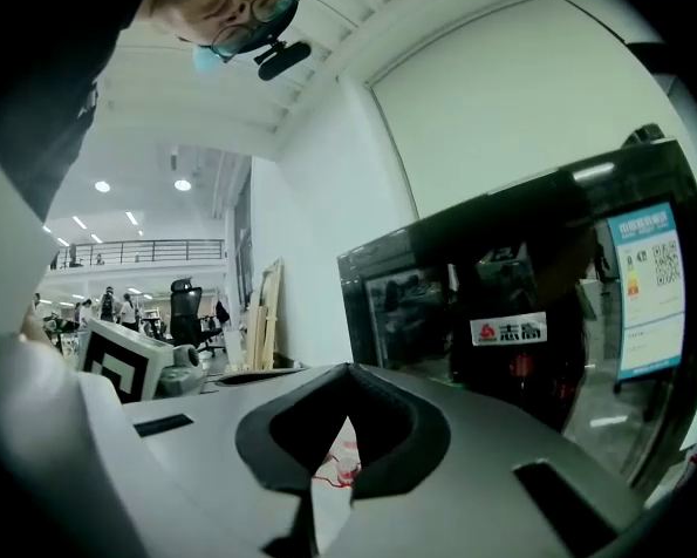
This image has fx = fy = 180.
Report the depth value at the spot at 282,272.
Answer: ~5.4 feet
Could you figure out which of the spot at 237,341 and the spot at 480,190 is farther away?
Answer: the spot at 237,341
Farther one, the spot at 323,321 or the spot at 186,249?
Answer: the spot at 186,249
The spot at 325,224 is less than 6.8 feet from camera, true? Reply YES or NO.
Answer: YES
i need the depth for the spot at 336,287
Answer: ~3.6 feet
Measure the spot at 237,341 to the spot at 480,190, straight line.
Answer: ~8.8 feet
